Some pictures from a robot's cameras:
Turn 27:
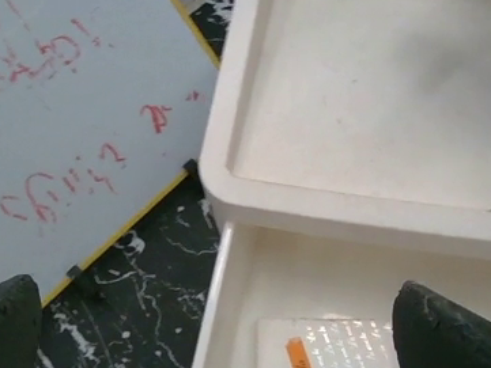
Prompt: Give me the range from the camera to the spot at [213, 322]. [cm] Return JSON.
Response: {"value_cm": 29.7}

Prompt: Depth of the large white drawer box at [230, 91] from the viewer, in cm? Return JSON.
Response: {"value_cm": 32.4}

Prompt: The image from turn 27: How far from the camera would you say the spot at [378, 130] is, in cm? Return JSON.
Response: {"value_cm": 32.2}

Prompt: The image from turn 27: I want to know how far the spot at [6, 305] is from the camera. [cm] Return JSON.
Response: {"value_cm": 12.1}

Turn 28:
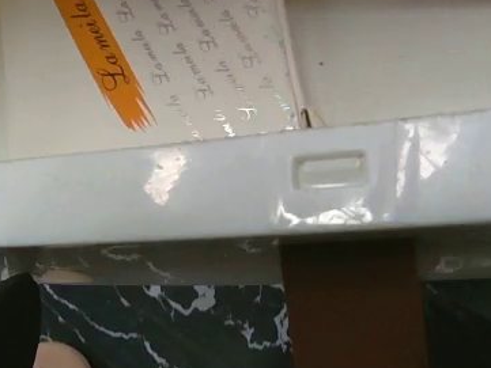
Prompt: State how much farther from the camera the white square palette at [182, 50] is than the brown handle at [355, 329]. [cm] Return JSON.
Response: {"value_cm": 7.1}

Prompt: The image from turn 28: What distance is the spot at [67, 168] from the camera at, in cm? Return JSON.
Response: {"value_cm": 11.1}

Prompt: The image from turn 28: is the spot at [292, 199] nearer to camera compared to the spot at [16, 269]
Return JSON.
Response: {"value": true}

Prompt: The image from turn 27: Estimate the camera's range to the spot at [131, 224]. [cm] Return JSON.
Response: {"value_cm": 55.9}

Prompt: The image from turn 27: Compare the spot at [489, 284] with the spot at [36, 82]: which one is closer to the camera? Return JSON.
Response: {"value": "spot at [489, 284]"}

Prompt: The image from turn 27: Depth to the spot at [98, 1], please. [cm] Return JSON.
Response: {"value_cm": 51.8}

